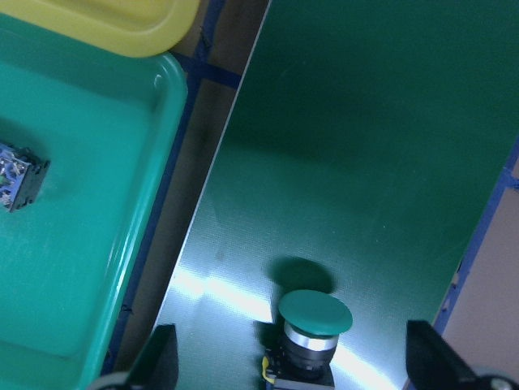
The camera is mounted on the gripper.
the green-capped button left-right relation to gripper: right
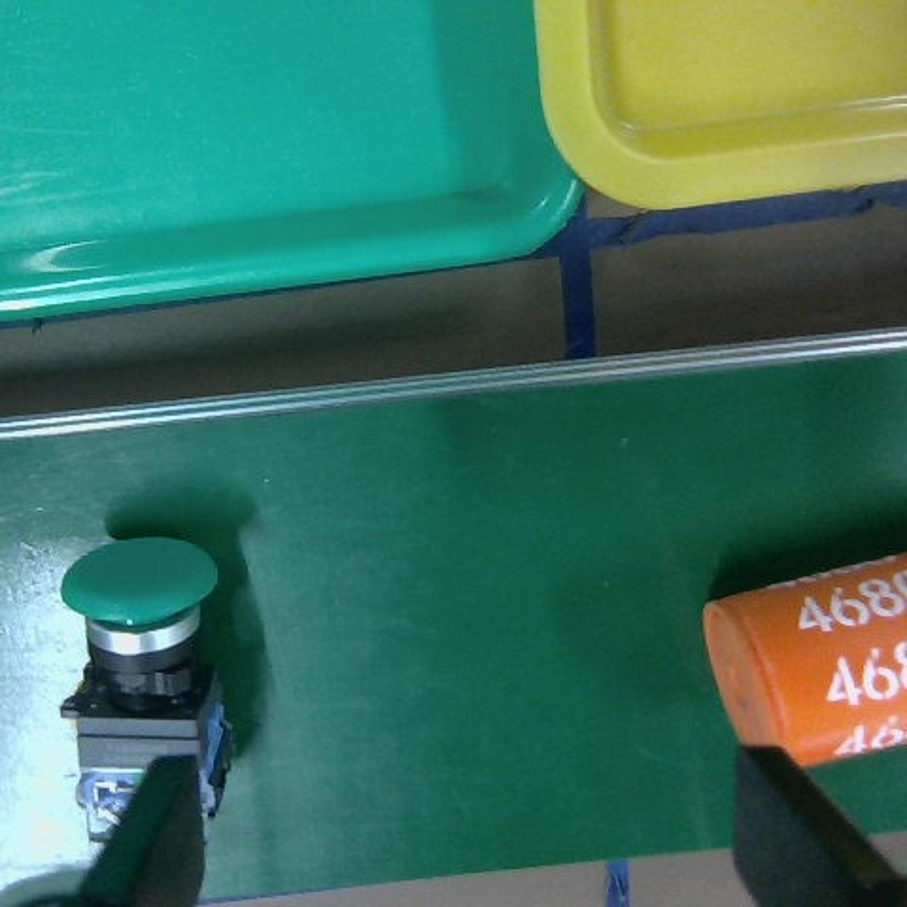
the green button left-right relation to gripper: left
